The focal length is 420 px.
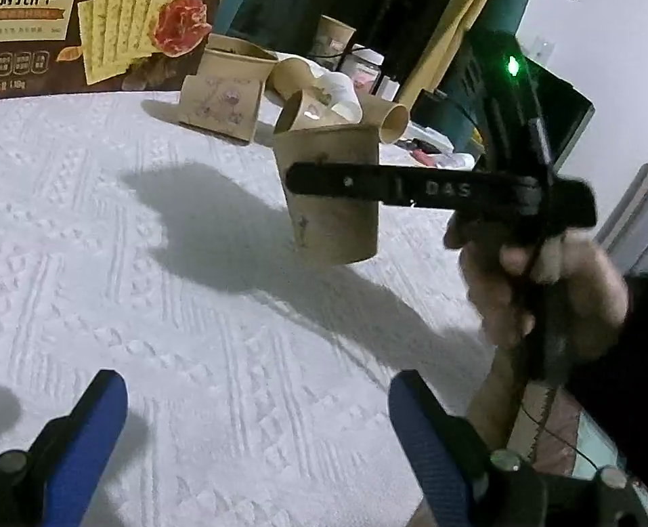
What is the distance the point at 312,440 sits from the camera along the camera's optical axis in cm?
20.4

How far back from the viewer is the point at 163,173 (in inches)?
12.93

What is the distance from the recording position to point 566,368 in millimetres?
232

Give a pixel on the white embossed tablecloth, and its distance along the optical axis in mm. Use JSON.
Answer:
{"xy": [57, 291], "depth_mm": 192}

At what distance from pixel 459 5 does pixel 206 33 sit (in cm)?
89.1

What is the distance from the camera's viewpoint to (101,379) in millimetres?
97

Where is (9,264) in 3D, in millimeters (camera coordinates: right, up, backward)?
(-175, 0, -186)

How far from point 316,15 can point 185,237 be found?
127.2cm

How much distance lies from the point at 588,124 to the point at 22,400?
236.6 centimetres

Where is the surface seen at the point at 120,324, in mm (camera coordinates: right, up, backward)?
(-106, -33, -200)

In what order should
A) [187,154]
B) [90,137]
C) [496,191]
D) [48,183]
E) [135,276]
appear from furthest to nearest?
[187,154], [90,137], [48,183], [135,276], [496,191]

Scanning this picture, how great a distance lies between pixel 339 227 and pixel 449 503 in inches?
7.55

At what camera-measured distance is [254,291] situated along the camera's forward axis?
0.889ft

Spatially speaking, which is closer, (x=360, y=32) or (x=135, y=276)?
(x=135, y=276)

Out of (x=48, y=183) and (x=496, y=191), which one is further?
(x=48, y=183)

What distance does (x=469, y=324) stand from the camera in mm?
370

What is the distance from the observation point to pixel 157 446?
0.16 meters

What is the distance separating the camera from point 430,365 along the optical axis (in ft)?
0.98
